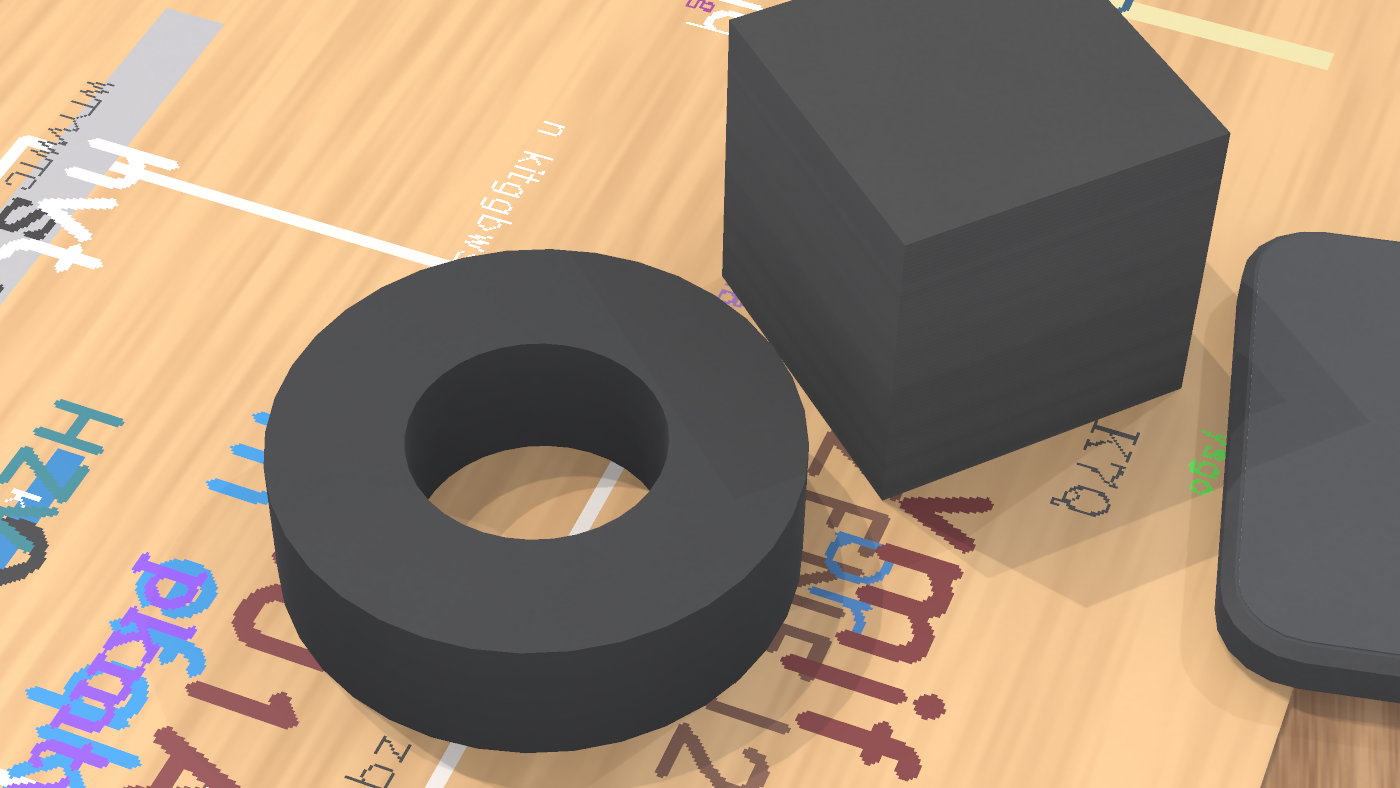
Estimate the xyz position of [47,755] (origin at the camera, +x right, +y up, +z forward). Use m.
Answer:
(-0.077, -0.043, 0.352)

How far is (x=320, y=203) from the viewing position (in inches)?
16.41

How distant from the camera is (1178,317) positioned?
0.383 metres

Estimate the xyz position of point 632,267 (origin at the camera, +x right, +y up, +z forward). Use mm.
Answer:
(-9, 16, 382)

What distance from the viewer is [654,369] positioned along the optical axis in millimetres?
370

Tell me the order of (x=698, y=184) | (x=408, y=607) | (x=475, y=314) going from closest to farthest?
(x=408, y=607)
(x=475, y=314)
(x=698, y=184)

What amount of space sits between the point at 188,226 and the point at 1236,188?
147 mm

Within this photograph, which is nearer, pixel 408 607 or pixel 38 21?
pixel 408 607

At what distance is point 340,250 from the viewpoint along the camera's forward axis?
1.346 feet

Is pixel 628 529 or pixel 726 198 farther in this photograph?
pixel 726 198

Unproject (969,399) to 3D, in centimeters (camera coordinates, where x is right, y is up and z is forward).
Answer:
(3.4, -0.1, 37.4)

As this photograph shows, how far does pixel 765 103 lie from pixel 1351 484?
8.7cm

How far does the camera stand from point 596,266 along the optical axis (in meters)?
0.382

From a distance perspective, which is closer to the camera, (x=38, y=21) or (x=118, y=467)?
(x=118, y=467)

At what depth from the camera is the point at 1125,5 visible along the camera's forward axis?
44.9 centimetres

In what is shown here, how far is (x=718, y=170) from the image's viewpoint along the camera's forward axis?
1.386 feet

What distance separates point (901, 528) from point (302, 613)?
0.076m

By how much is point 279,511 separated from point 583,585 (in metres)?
0.038

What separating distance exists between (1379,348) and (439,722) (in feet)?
0.435

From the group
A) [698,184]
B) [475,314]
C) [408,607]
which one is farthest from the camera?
[698,184]

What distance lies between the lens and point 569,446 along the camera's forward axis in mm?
386

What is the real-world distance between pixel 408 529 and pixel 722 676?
0.136ft

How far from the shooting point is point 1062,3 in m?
0.378
